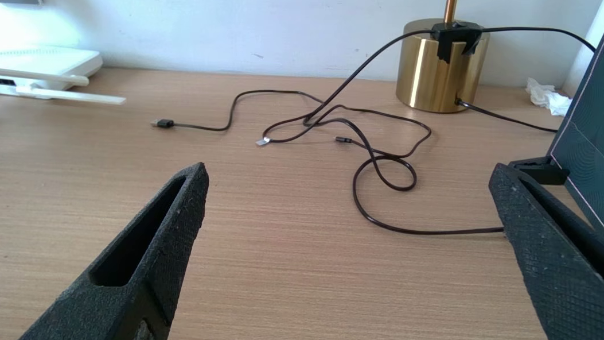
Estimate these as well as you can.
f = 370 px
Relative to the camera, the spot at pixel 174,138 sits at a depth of four hundred eighty-three millimetres.
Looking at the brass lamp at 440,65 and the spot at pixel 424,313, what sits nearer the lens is the spot at pixel 424,313.
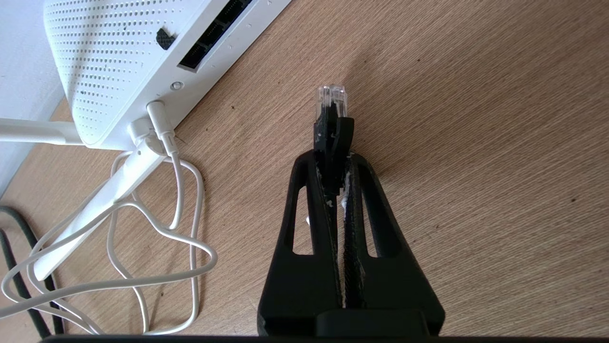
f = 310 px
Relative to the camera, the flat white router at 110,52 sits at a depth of one hundred fifty-three millimetres.
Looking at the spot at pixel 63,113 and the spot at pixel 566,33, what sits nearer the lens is the spot at pixel 566,33.
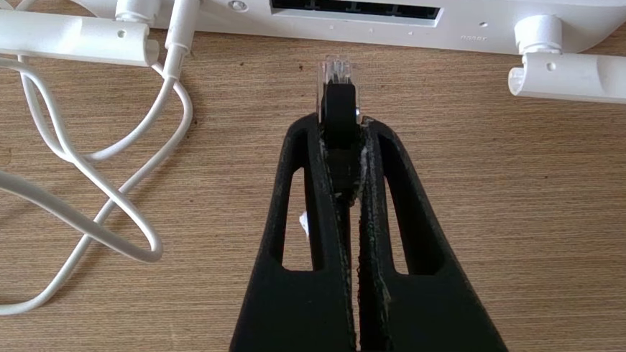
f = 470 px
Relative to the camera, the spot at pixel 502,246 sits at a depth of one hundred fifty-five millimetres.
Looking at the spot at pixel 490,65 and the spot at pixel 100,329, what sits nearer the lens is the spot at pixel 100,329.
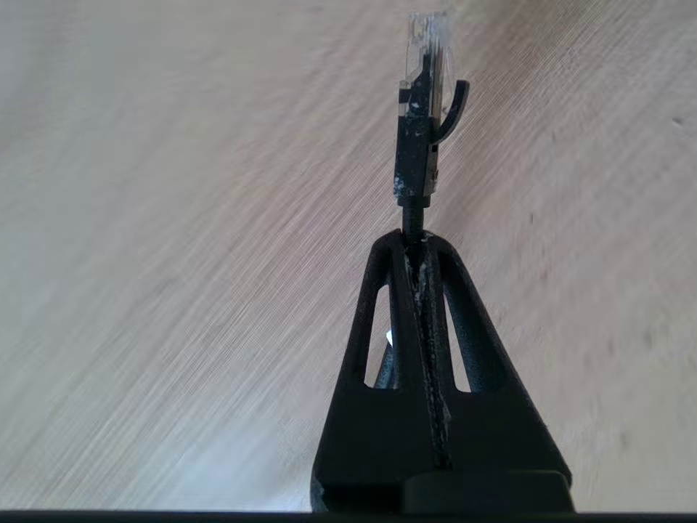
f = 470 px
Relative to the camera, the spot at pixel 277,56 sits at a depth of one hundred forty-three millimetres.
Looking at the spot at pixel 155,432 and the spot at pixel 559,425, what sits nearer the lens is the spot at pixel 559,425.
